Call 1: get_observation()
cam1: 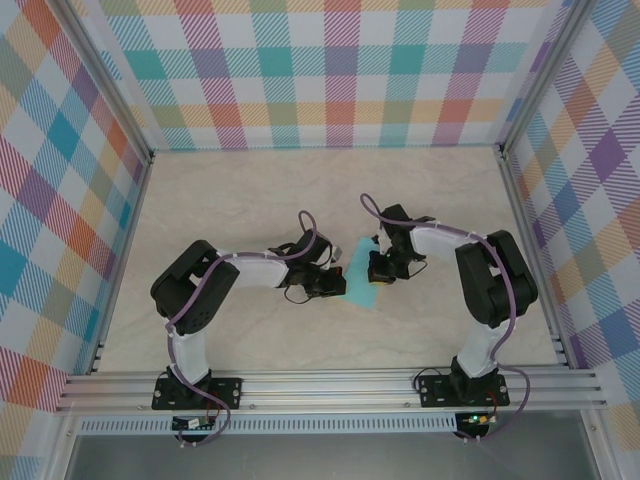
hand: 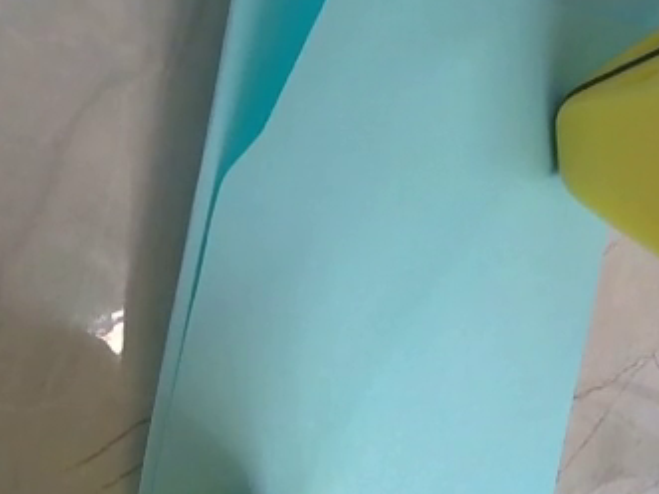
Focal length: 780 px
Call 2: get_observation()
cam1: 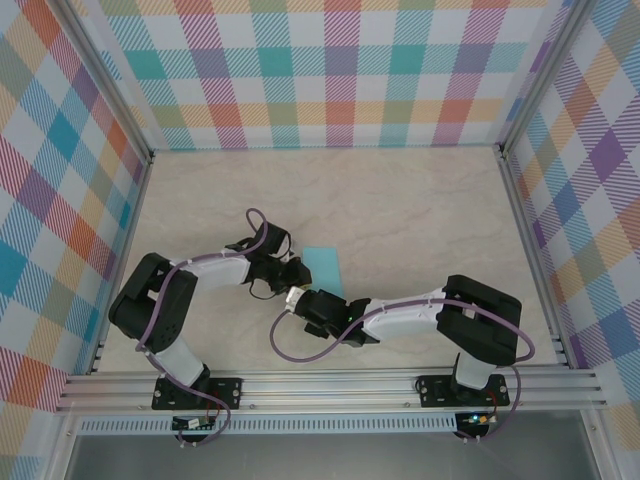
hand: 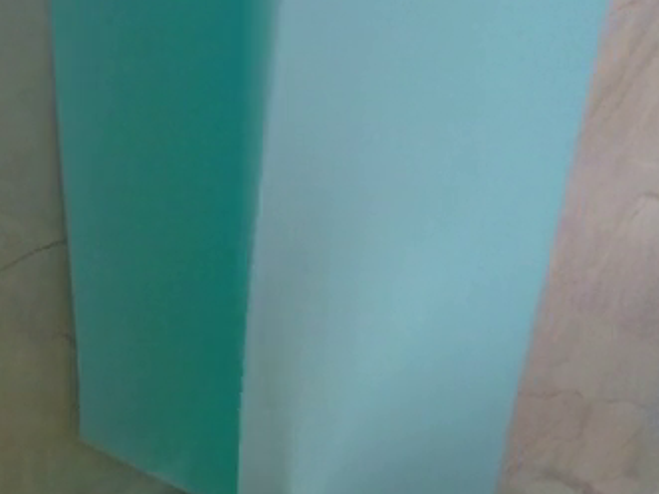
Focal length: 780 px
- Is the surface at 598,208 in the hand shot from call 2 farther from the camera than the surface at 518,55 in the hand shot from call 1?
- yep
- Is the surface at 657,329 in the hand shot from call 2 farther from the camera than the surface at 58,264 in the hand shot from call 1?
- yep
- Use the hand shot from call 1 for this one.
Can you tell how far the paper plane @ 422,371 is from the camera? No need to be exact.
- about 0.11m
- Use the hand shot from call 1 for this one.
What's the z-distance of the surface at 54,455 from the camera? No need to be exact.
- about 0.07m
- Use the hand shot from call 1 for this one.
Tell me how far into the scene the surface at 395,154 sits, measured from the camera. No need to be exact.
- about 0.10m
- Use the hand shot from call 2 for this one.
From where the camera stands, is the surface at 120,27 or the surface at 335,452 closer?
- the surface at 120,27
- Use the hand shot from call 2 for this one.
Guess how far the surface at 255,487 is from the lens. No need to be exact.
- about 0.09m
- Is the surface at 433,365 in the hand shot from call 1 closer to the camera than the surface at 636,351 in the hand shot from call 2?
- yep
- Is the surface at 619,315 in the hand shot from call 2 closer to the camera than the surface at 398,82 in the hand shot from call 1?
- nope
